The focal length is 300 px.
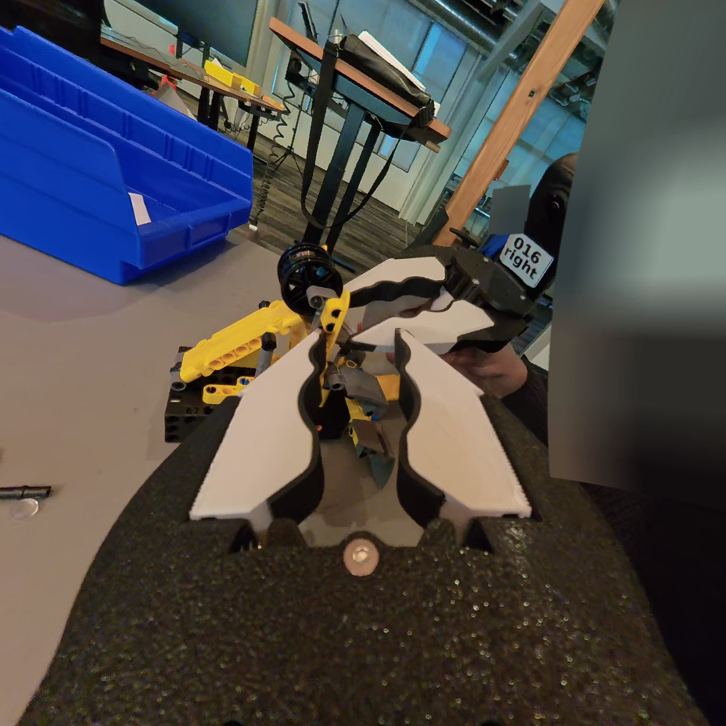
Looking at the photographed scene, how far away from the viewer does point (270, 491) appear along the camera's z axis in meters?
0.066

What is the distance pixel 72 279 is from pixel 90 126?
24.8cm

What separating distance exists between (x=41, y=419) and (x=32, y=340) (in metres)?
0.060

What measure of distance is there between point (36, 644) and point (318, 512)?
11.3cm

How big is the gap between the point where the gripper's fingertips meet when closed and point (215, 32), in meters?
6.207

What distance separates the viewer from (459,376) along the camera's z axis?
10.3 cm

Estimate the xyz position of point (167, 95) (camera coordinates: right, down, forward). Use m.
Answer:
(-1.444, -1.971, 2.247)

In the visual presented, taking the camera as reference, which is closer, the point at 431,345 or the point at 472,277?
the point at 431,345

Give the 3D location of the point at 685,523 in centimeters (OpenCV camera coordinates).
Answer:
(20.6, 10.3, 19.5)

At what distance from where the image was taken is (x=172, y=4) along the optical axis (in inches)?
152.72

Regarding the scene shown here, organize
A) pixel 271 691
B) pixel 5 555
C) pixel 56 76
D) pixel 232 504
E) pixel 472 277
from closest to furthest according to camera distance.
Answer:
pixel 271 691, pixel 232 504, pixel 5 555, pixel 472 277, pixel 56 76

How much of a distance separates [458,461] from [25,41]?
560 mm

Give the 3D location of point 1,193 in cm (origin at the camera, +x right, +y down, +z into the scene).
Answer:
(-24.4, -11.4, 20.6)

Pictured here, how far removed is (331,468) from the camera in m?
0.204

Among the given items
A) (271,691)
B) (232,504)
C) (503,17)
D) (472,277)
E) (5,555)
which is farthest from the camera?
(503,17)

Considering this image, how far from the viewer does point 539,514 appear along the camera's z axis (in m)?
0.062

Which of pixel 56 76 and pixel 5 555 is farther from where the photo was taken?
pixel 56 76

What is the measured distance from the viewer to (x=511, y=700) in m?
0.038

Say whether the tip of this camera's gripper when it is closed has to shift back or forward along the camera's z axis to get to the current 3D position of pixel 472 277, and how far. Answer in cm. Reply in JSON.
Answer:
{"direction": "forward", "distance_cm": 6.5}

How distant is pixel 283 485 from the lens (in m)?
0.067

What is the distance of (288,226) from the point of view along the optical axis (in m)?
2.762

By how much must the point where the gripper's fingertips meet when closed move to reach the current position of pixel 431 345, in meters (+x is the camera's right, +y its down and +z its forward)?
(0.040, 0.004, 0.023)

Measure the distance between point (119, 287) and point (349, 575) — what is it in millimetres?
288

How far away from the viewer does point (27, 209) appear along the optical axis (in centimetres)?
21.0

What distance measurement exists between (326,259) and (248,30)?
6.167 meters

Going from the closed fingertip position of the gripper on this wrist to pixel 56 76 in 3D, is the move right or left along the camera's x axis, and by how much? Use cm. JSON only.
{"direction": "left", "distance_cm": 32.3}

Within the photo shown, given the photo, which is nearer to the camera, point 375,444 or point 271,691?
point 271,691
